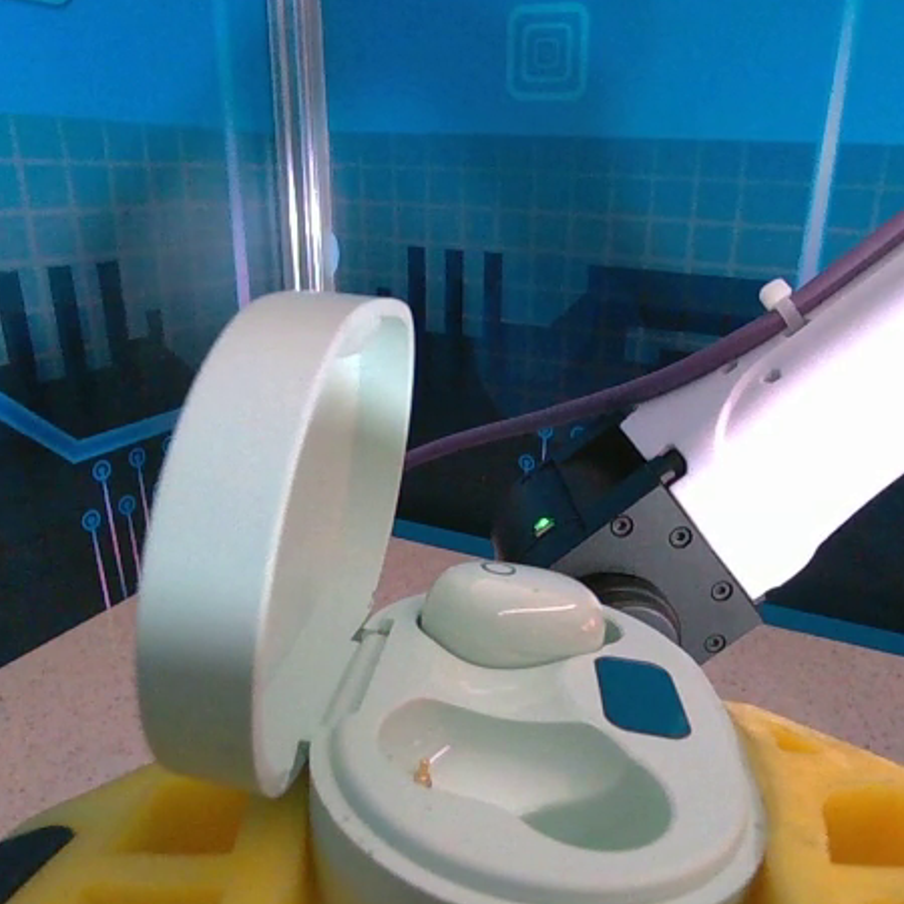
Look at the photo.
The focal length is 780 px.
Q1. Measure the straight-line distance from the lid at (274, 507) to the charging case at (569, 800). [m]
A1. around 0.035 metres

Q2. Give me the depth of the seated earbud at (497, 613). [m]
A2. around 0.080 metres

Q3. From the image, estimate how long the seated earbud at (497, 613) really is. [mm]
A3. around 20 millimetres

